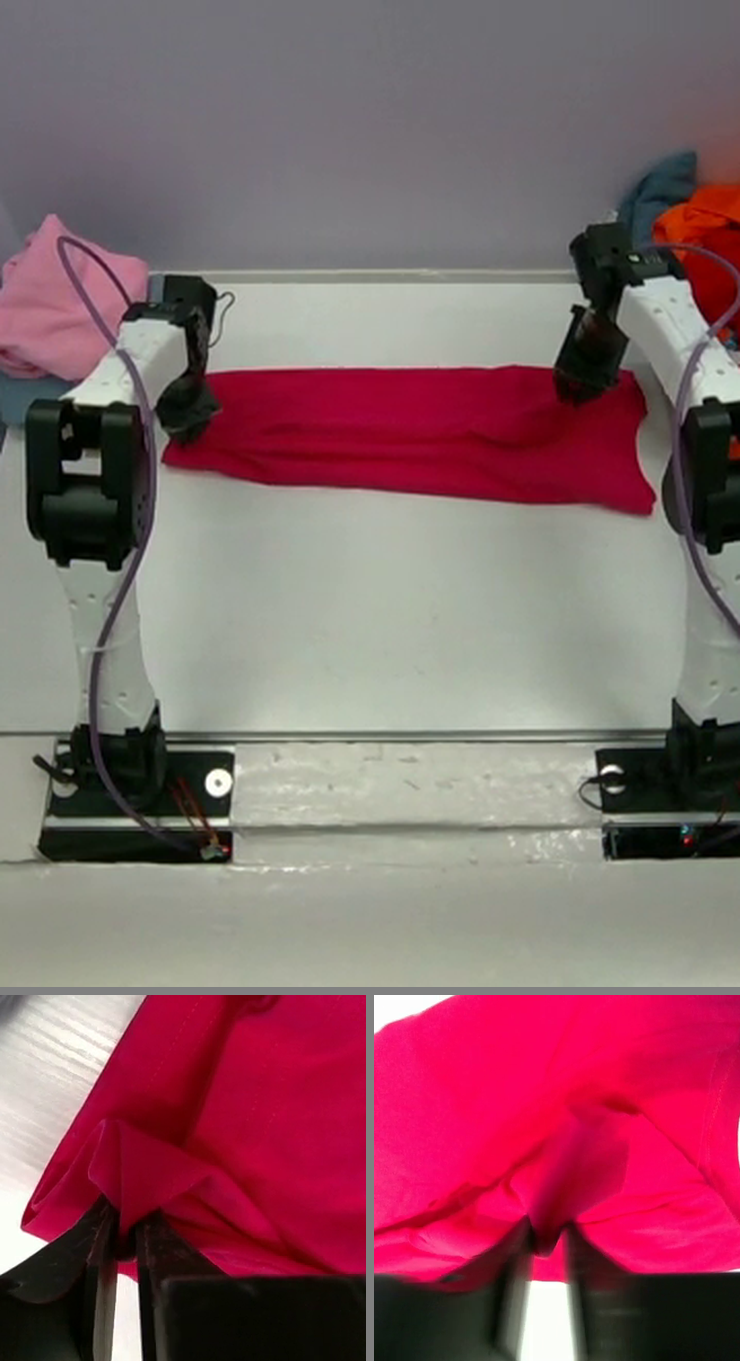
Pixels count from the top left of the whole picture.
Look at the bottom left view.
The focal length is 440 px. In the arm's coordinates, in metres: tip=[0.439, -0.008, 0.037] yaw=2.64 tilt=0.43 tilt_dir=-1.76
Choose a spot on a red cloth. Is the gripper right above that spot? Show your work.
Red cloth: at (142, 1176)
Where the gripper would land: (137, 1173)
Offset right in the image ≈ 0.007 m
Offset up in the image ≈ 0.017 m
Image right, in the arm's axes = (cos(yaw), sin(yaw)) = (cos(2.64), sin(2.64)) = (-0.877, 0.481)
Image up, in the arm's axes = (-sin(yaw), cos(yaw)) = (-0.481, -0.877)
Move = offset right · image right + offset up · image up = 0.007 · (-0.877, 0.481) + 0.017 · (-0.481, -0.877) = (-0.014, -0.012) m
New position = tip + move = (0.439, -0.008) + (-0.014, -0.012) = (0.425, -0.020) m
Distance to move = √((-0.014)² + (-0.012)²) = 0.018 m
Lined up (within 0.02 m)? 0.018 < 0.02, so yes
